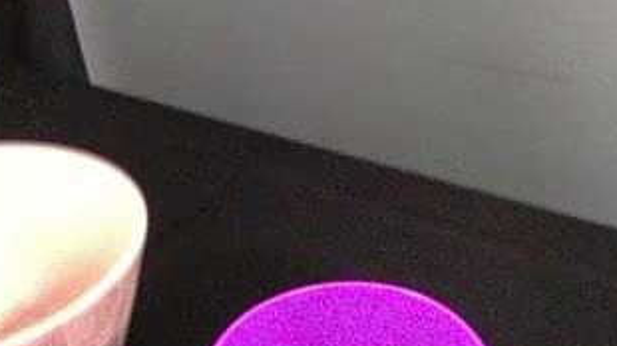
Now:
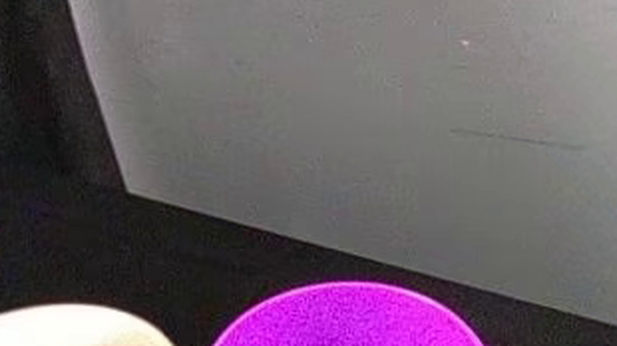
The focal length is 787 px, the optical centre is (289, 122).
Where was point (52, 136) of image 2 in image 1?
[21, 47]
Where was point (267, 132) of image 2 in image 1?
[246, 56]
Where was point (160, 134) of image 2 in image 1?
[134, 56]
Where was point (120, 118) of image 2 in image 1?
[93, 38]
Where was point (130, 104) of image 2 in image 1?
[105, 23]
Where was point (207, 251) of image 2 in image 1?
[176, 139]
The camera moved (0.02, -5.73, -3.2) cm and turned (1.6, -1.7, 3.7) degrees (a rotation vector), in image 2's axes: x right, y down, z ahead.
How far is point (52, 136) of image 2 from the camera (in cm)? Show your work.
Match in image 1: (21, 47)
Lens distortion: small
Corrected for the turn = (21, 47) rotated by (-1.6, 1.7, -3.7) degrees = (44, 86)
Parallax in y = 86 - 136 = -50 px
Pixels from centre = 86 - 122 = -36 px
Depth = (focal length × move down - pixels from centre × move ahead) / parallax = (787 × (-5.73) - (-36) × (-3.2)) / (-50) = (-4509.51 - 115.2) / (-50) = -4624.71 / (-50) = 92.5 cm
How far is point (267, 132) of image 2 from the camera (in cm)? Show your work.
Match in image 1: (246, 56)
Lens distortion: small
Corrected for the turn = (246, 56) rotated by (-1.6, 1.7, -3.7) degrees = (266, 80)
Parallax in y = 80 - 132 = -52 px
Pixels from centre = 80 - 122 = -42 px
Depth = (focal length × move down - pixels from centre × move ahead) / parallax = (787 × (-5.73) - (-42) × (-3.2)) / (-52) = (-4509.51 - 134.4) / (-52) = -4643.91 / (-52) = 89.3 cm
